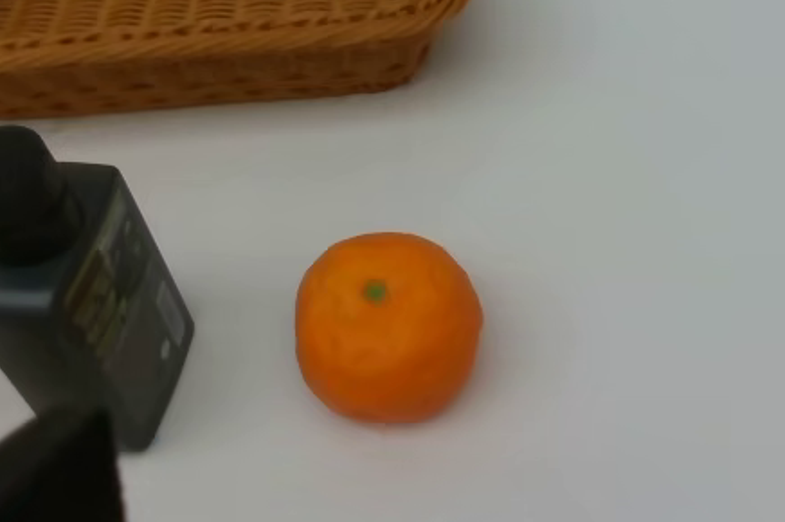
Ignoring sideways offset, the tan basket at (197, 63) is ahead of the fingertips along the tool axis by 400 mm.
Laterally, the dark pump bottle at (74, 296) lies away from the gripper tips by 144 mm left.
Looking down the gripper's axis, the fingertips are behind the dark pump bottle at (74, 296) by 220 mm.
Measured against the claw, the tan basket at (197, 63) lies left.
